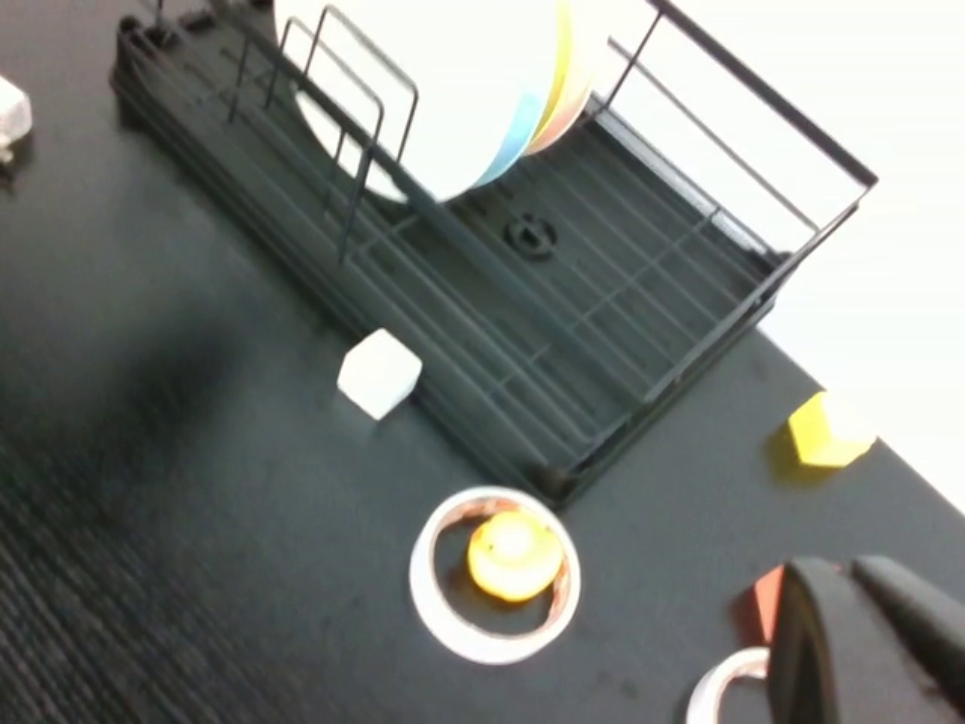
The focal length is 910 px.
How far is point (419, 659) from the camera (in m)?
0.474
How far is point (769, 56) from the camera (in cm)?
64.3
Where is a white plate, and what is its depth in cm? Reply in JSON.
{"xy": [477, 56], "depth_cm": 56.2}
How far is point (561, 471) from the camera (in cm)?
51.8
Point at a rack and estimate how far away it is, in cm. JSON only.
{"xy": [561, 297], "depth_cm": 63.0}
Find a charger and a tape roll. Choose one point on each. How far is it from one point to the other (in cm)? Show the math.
Charger: at (21, 119), depth ≈ 56.8 cm
Tape roll: at (484, 647), depth ≈ 47.4 cm
Difference across the image ≈ 41.3 cm
Depth difference = 56.8 - 47.4 = 9.4 cm
Straight-line distance = sqrt(difference across the image^2 + depth difference^2) = sqrt(41.3^2 + 9.4^2) = 42.4 cm
